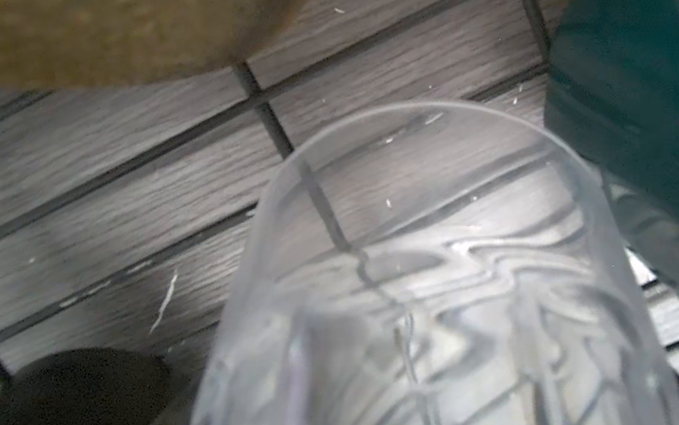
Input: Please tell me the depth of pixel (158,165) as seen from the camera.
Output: Pixel (158,165) appears at a camera distance of 6.3 inches.
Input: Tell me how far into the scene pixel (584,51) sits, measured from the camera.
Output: Along the camera's viewing axis, pixel (584,51) is 4.0 inches out.
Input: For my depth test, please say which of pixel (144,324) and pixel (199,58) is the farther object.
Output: From the camera's viewpoint, the farther of pixel (144,324) and pixel (199,58) is pixel (144,324).
